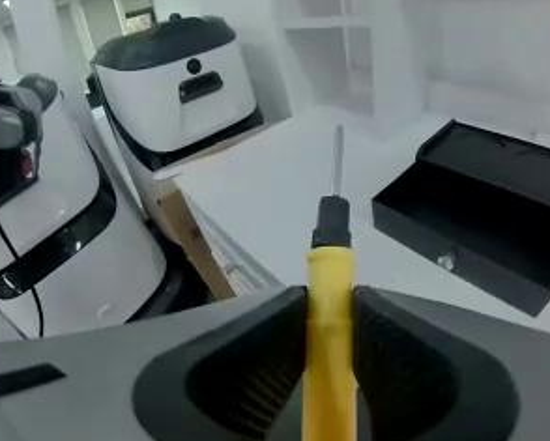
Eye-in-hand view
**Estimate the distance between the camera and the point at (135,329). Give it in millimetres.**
The point at (135,329) has a depth from the camera of 79 millimeters.

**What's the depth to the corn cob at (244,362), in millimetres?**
I can't see the corn cob here.

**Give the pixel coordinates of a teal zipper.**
This photo doesn't show any teal zipper.

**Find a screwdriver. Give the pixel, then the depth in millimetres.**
(328,378), 115 millimeters

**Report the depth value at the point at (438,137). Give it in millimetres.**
The camera sees the point at (438,137) at a depth of 384 millimeters.

